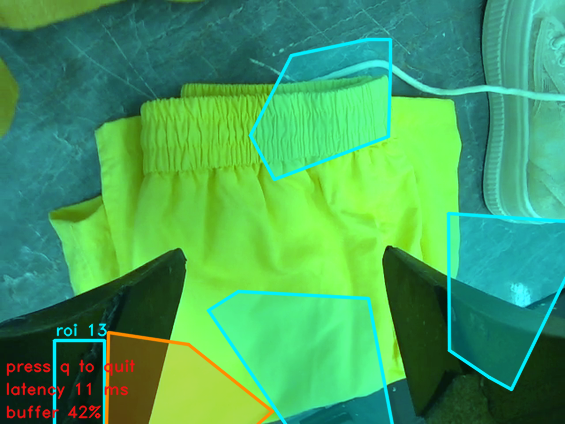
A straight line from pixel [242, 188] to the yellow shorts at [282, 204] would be 3.6 centimetres long.
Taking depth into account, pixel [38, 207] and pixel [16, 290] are 6.5 centimetres apart.
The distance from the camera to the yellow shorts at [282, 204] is 26.8 centimetres.
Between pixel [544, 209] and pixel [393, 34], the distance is 20.6 centimetres.
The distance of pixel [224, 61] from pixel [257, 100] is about 5.3 centimetres.
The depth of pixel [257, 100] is 23.8 centimetres.
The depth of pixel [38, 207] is 24.9 centimetres.
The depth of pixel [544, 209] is 30.8 centimetres.
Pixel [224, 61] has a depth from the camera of 26.4 centimetres.
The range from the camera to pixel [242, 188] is 24.9 centimetres.
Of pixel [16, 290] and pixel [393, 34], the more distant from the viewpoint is pixel [393, 34].
